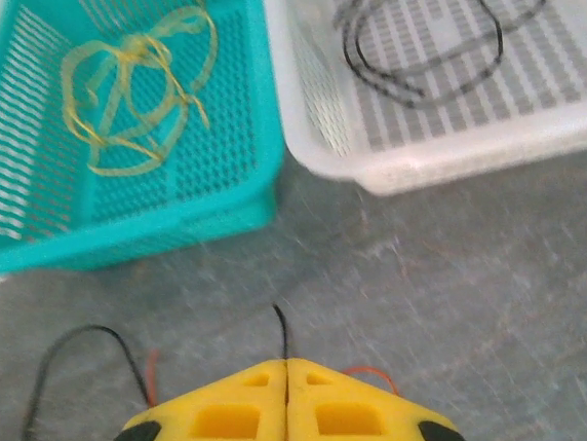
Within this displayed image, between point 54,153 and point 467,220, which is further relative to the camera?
point 54,153

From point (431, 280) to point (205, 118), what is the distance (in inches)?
9.69

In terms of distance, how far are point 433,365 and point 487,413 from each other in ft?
0.128

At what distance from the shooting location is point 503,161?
276mm

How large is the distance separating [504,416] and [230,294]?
0.652 feet

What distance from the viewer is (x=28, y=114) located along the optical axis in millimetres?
368

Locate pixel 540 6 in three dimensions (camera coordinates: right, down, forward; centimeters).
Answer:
(20.3, -17.6, 33.3)

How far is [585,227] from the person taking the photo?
26.2 cm

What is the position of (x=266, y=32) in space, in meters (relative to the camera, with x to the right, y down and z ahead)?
(-0.018, -0.124, 0.266)

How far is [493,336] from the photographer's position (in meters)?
0.251

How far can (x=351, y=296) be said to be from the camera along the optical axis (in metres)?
0.286

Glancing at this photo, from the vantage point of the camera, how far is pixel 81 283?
0.357 metres

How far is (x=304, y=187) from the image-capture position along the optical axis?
1.091 feet

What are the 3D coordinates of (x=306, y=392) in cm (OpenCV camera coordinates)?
(0.2, 3.1, 7.3)

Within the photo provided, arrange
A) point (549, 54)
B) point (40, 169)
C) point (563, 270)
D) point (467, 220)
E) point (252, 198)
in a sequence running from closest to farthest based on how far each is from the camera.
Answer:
point (252, 198) < point (563, 270) < point (467, 220) < point (549, 54) < point (40, 169)

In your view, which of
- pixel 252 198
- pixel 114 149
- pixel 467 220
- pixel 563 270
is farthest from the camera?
pixel 114 149

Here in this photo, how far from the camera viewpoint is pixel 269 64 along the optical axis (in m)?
0.253

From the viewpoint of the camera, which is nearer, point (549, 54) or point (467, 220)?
point (467, 220)

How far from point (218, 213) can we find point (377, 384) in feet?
0.493

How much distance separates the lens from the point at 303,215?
12.70 inches

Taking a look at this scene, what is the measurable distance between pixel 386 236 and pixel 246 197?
0.411ft

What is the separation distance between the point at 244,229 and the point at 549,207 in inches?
8.61

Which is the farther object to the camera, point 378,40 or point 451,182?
point 378,40
